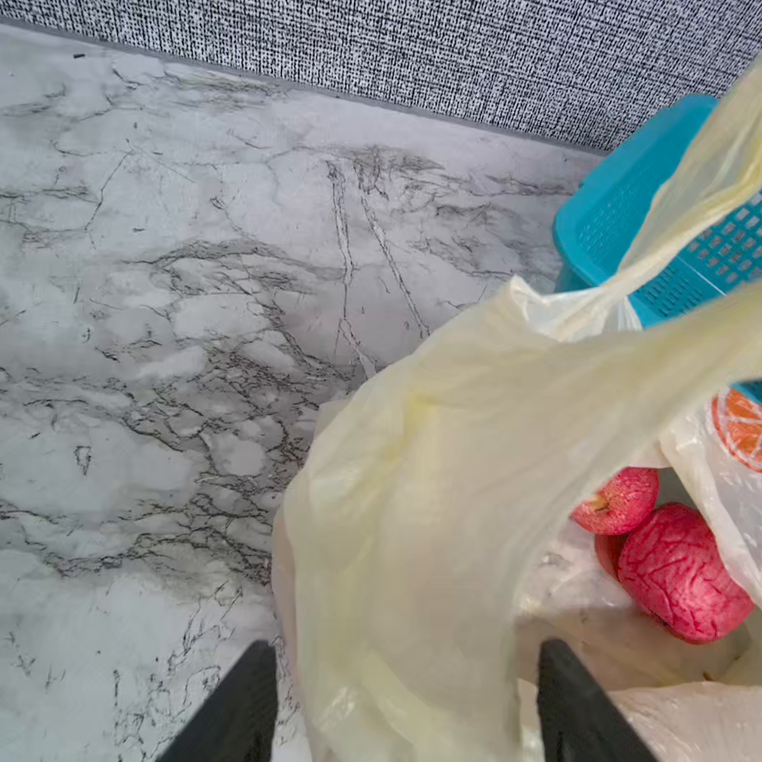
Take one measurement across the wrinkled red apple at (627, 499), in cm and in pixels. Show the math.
Actual size ≈ 5.0 cm
Edges: (589, 531), (658, 475)
Size in pixels = √((658 − 589)² + (531 − 475)²) = 89 px
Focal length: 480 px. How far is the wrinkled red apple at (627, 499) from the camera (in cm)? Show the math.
Depth = focal length × actual size / size in pixels = 480 × 5.0 / 89 = 27.0 cm
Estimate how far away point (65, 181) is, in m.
0.327
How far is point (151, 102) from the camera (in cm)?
37.8
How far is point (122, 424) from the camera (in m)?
0.268
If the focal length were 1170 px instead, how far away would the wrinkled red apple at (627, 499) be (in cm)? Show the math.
Depth = focal length × actual size / size in pixels = 1170 × 5.0 / 89 = 65.7 cm
